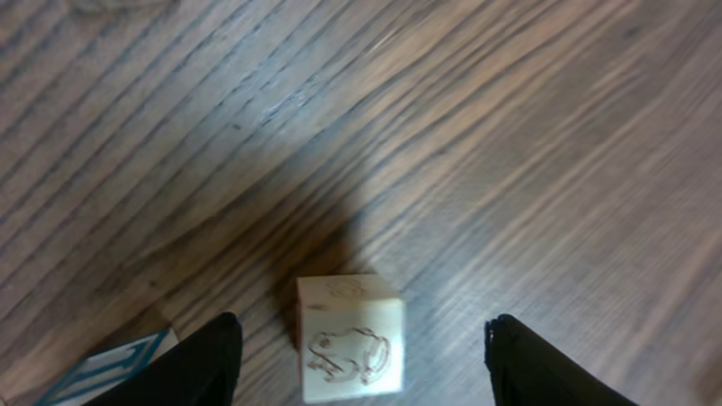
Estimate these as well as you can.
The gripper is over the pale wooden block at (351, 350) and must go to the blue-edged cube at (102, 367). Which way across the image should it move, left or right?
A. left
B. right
A.

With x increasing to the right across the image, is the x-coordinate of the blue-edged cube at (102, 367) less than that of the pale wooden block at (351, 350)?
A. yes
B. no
A.

